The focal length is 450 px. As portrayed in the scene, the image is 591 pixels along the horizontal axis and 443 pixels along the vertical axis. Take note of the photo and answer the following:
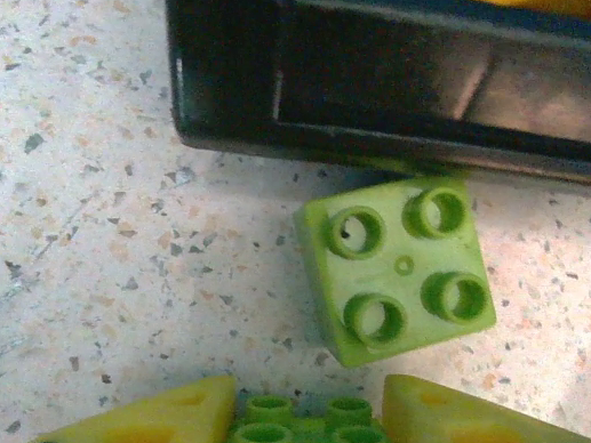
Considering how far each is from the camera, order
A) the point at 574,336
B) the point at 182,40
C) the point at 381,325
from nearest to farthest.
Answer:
the point at 182,40 → the point at 381,325 → the point at 574,336

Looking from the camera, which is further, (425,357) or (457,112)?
(425,357)

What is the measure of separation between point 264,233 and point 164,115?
3.4cm

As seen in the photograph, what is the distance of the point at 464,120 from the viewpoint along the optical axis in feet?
0.228

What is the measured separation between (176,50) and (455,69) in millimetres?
39

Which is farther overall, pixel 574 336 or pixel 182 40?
pixel 574 336

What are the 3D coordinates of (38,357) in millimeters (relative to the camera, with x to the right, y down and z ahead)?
(-53, 28, 92)

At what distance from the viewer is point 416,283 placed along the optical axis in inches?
3.21

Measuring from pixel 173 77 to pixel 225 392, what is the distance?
0.186ft

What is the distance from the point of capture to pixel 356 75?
0.211 ft

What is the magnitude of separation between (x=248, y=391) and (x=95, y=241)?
0.046 m

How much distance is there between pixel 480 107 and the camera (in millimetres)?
68

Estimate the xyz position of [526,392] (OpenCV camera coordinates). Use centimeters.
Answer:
(5.5, 4.1, 10.3)

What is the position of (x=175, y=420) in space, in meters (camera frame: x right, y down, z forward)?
(-0.019, 0.032, 0.070)

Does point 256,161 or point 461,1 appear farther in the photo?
point 256,161

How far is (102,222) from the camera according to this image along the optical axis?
9.5 centimetres

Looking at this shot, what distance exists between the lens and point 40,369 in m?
0.092

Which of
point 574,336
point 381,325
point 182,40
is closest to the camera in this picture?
point 182,40

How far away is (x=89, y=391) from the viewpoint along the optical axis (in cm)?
9.2

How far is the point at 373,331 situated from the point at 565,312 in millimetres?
57

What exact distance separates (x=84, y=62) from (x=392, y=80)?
0.070 metres

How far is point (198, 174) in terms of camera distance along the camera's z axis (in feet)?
0.323

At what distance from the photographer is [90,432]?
0.218ft
